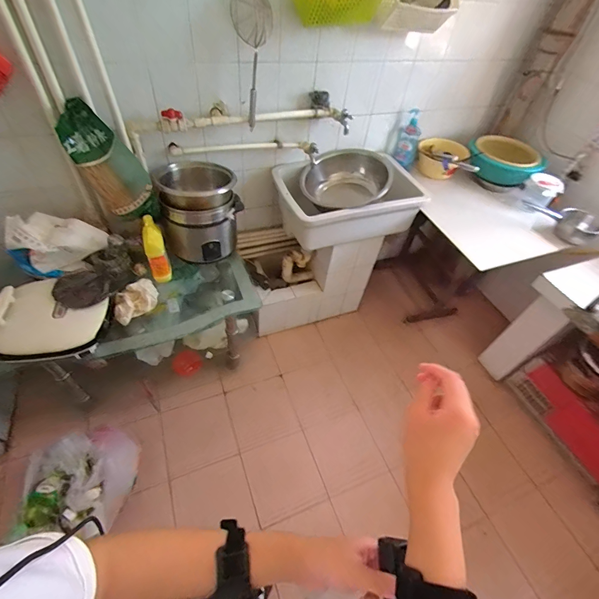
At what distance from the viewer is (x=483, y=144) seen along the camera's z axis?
57.32 inches

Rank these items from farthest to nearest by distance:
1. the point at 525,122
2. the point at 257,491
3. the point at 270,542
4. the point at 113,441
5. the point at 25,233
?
the point at 525,122, the point at 257,491, the point at 113,441, the point at 25,233, the point at 270,542

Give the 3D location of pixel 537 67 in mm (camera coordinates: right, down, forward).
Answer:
(1000, -976, 1375)

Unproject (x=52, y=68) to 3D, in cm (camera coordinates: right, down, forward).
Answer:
(-67.4, -63.1, 89.2)

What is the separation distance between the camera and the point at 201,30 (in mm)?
1026

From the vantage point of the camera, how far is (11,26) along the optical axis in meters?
0.706

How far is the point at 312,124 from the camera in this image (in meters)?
1.322

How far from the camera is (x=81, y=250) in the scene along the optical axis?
114.1 centimetres

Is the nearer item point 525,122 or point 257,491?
point 257,491

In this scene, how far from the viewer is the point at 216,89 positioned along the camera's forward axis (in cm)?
112.7

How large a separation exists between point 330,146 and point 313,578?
144.2 cm

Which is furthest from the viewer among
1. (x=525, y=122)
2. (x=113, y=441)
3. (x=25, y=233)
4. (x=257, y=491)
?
(x=525, y=122)

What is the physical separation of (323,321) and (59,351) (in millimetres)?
1191

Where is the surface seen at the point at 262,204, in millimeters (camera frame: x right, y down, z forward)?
(-173, -445, 1522)

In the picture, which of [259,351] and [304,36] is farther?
[259,351]

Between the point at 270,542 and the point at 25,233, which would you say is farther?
the point at 25,233

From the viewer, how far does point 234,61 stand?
1.084 metres

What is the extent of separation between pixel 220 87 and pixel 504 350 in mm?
1660

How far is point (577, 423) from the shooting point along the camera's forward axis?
1.382 m

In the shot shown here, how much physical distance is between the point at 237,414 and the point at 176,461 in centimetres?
29.6

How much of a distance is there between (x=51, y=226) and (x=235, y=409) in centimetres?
98.9

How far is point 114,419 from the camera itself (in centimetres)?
134.4

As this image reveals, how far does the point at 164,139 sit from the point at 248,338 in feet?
2.918
